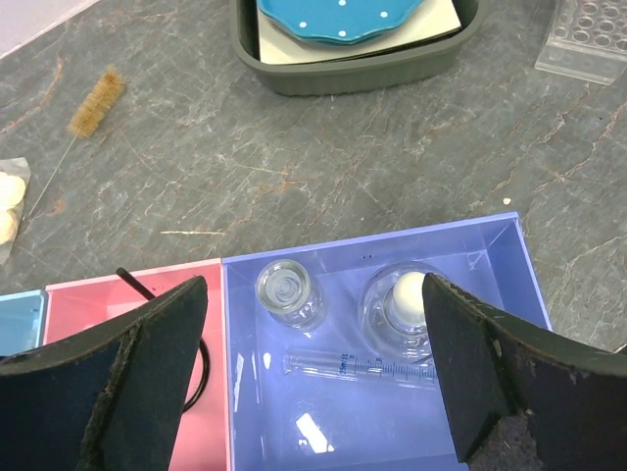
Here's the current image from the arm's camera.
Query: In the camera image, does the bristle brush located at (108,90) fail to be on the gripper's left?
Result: no
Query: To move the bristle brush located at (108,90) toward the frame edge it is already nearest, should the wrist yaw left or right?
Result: right
